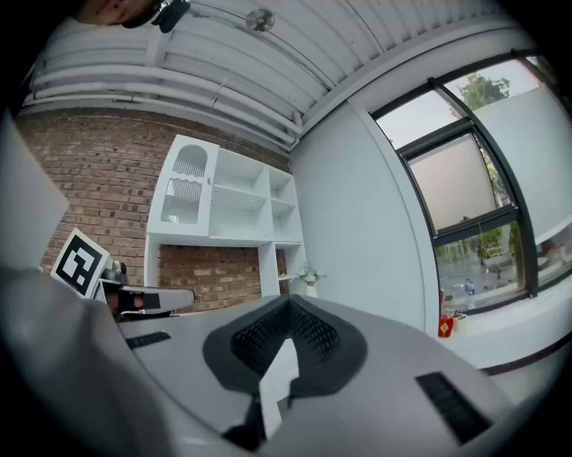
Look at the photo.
3D distance between the spot at pixel (197,233) and the spot at pixel (370,196) = 117.9 cm
more remote of the spot at pixel (216,246) and the spot at pixel (299,173) = The spot at pixel (299,173)
the spot at pixel (370,196) distance to camera = 95.5 cm
the spot at pixel (248,268) depth value = 103.1 cm
measured depth of the spot at pixel (243,272) = 99.8 cm
estimated depth of the spot at pixel (197,233) = 58.8 cm
straight-line distance the spot at pixel (248,268) to the spot at pixel (243,272) = 5.2 cm
